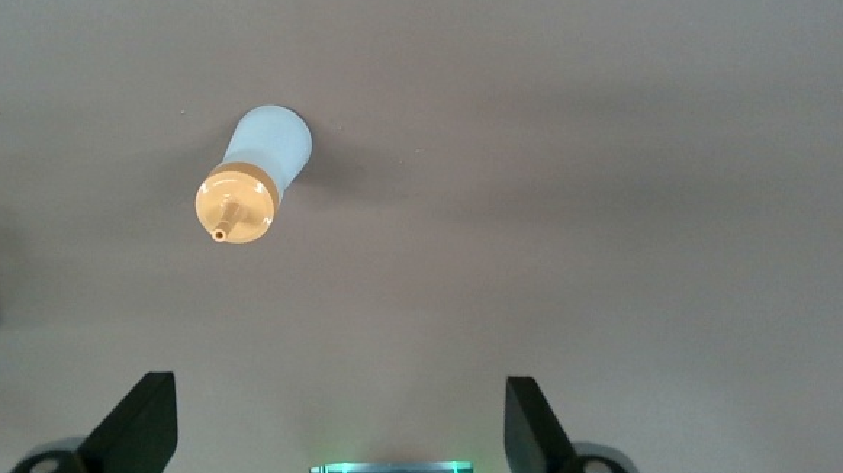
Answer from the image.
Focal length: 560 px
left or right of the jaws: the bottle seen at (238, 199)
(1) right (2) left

(2) left

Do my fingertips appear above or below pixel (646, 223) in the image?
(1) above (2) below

(2) below

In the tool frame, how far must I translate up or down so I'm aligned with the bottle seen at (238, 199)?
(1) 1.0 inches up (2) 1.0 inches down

(1) 1.0 inches up

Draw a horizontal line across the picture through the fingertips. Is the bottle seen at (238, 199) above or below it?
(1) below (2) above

(2) above

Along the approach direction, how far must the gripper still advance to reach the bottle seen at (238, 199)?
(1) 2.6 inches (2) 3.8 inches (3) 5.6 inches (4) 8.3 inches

(4) 8.3 inches

